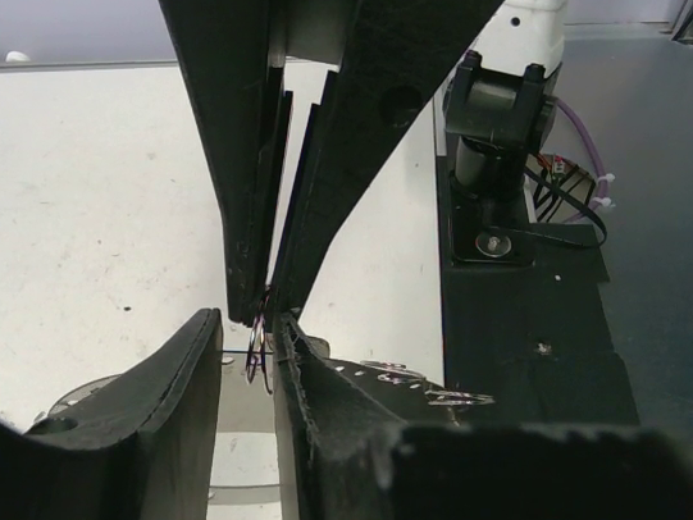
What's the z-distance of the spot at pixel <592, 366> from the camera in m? 0.453
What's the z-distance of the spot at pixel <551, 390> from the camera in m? 0.441
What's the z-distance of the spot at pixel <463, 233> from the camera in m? 0.535
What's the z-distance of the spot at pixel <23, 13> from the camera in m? 0.760
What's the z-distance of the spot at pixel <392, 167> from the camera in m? 0.600
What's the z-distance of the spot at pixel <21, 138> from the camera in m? 0.654
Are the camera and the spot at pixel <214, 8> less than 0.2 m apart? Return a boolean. True
